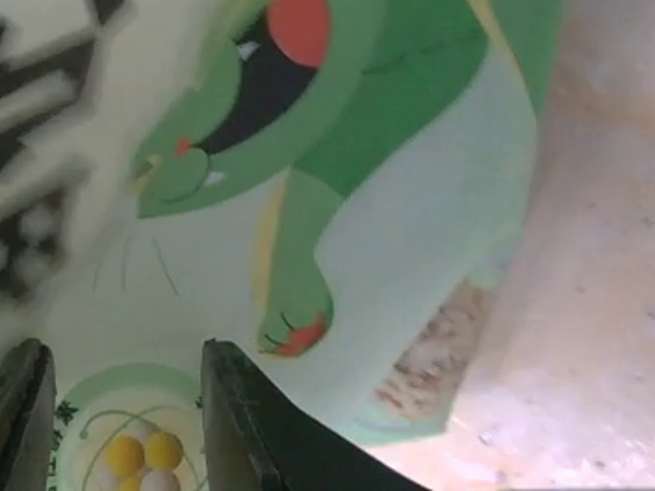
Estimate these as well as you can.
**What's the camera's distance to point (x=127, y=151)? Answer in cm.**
13.2 centimeters

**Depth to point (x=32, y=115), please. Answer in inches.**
4.2 inches

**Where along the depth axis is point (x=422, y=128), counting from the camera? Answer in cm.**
18.3 centimeters

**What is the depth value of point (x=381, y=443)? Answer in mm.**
228 millimeters

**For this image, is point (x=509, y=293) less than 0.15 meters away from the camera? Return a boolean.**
false

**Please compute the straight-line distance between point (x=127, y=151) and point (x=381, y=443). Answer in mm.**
128 millimeters

